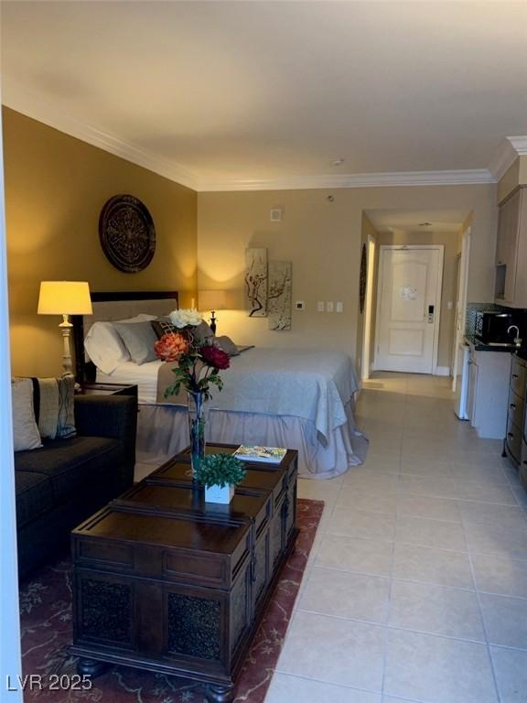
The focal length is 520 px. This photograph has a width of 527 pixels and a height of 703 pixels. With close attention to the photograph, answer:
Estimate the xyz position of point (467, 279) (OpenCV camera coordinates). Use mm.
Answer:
(2306, -814, 5887)

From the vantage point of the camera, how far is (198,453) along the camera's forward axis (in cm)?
234

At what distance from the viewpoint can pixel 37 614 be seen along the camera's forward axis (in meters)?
2.22

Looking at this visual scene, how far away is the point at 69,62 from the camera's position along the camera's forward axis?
298 cm

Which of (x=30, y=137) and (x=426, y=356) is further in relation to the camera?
(x=426, y=356)

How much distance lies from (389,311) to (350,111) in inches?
212

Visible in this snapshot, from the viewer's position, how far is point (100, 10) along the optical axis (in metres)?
2.38

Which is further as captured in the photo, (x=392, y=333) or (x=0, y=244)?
(x=392, y=333)

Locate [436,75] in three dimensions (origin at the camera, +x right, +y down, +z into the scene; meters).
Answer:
(1.01, -1.61, 3.03)

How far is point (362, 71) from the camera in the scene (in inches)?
118

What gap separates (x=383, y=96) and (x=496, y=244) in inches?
111

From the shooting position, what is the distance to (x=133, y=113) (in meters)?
3.86

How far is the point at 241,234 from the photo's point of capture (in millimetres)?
6359

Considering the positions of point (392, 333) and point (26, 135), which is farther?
point (392, 333)

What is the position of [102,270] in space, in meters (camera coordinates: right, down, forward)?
(-1.38, -0.69, 4.43)

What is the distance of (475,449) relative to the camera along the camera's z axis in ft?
15.0

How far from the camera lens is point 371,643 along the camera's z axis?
2084mm

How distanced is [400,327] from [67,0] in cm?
721

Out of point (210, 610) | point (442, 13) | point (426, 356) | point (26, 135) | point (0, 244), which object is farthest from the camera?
point (426, 356)

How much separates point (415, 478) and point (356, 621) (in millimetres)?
1835

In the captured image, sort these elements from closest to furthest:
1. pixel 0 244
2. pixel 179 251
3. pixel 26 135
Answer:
pixel 0 244 → pixel 26 135 → pixel 179 251

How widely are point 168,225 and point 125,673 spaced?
4.59 m

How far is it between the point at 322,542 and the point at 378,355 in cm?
624
